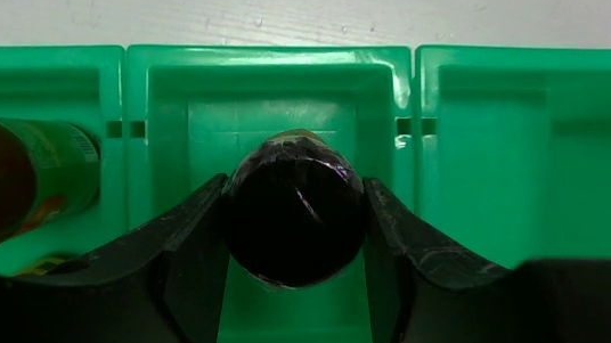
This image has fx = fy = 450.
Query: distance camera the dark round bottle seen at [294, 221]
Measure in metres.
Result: 0.118 metres
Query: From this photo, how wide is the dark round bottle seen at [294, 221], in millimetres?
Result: 40 millimetres
